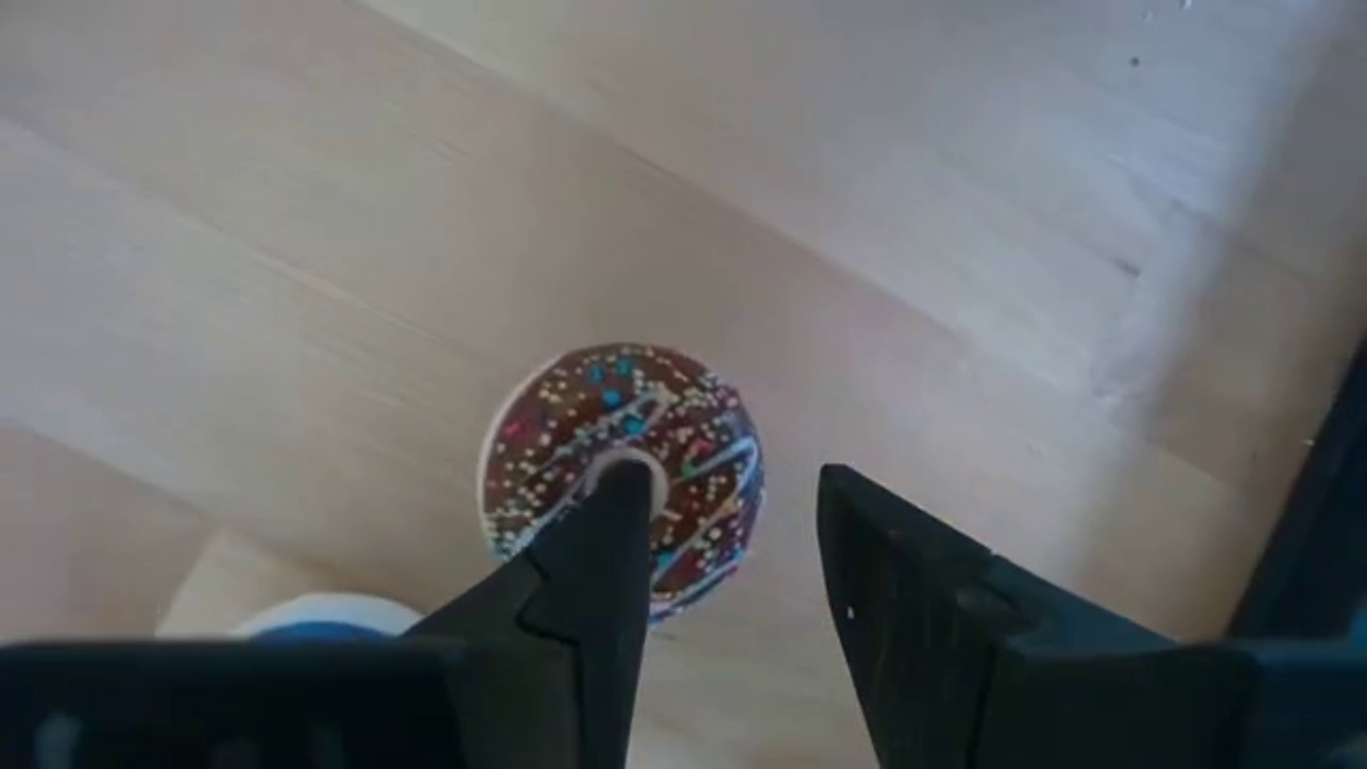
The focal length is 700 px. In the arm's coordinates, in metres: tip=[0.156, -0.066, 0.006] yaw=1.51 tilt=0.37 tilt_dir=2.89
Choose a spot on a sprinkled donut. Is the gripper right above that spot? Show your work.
Sprinkled donut: at (624, 398)
Where the gripper would land: (748, 499)
Gap right in the image ≈ -0.019 m
Gap up in the image ≈ 0.016 m
Image right, in the arm's axes = (cos(yaw), sin(yaw)) = (cos(1.51), sin(1.51)) = (0.061, 0.998)
Image up, in the arm's axes = (-sin(yaw), cos(yaw)) = (-0.998, 0.061)
Move = gap right × image right + gap up × image up = -0.019 × (0.061, 0.998) + 0.016 × (-0.998, 0.061) = (-0.017, -0.018) m
Goal = tip + move = (0.156, -0.066) + (-0.017, -0.018) = (0.139, -0.084) m
Length of the move = √((-0.017)² + (-0.018)²) = 0.025 m
Lined up (within 0.02 m)? 0.025 ≥ 0.02, so no
